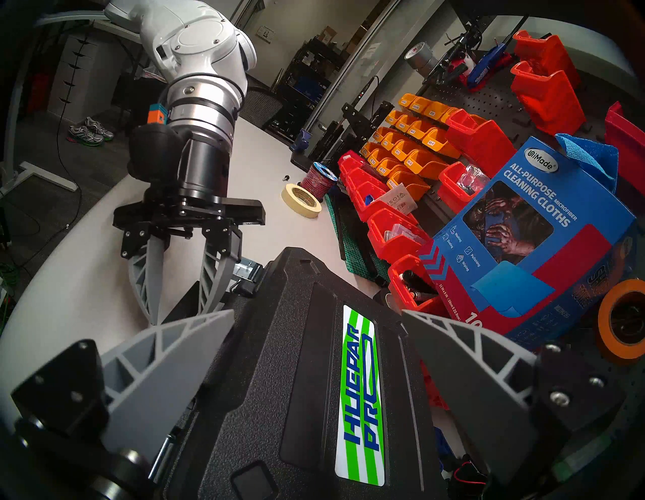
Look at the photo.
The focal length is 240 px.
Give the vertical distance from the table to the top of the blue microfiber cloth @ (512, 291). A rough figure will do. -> It reaches 26 cm.
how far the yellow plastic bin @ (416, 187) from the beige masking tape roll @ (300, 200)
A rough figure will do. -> About 32 cm, straight-line.
